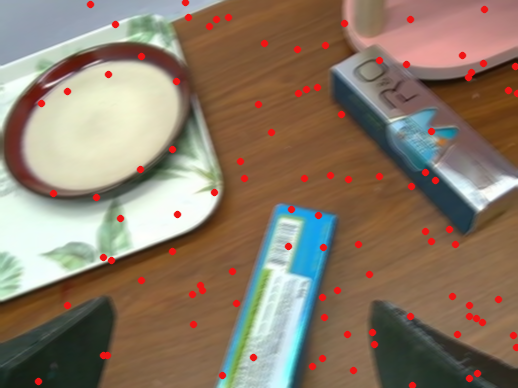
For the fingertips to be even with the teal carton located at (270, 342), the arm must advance 3 in.
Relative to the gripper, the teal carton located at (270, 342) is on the right.
